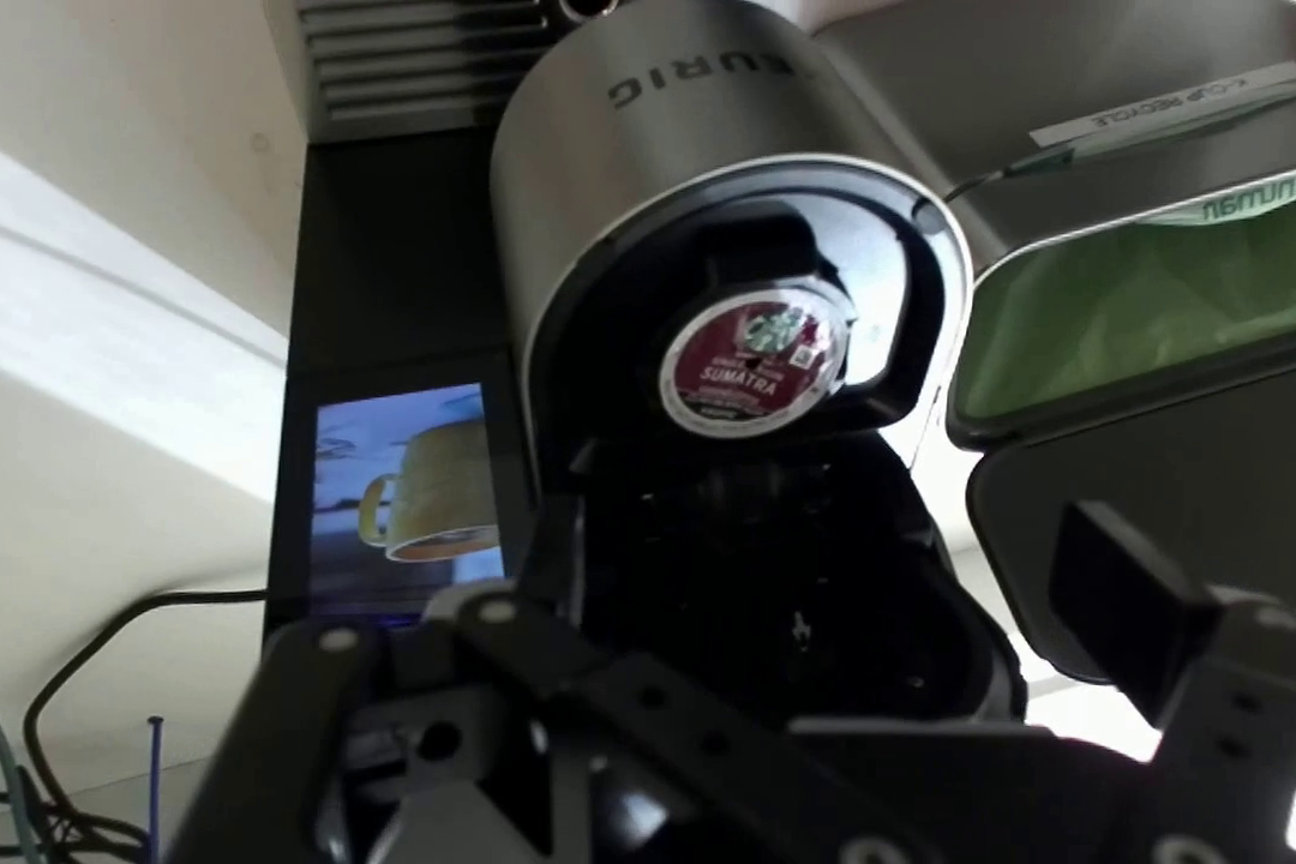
Q: From this vantage point, how far off is the bin?
A: 0.347 meters
B: 0.183 meters
A: A
Q: is the maroon-topped coffee pod over 0.021 meters wide
A: Yes
B: No
A: A
Q: Where along the depth axis is the coffeemaker, counting from the camera?
A: 0.203 meters
B: 0.135 meters
A: A
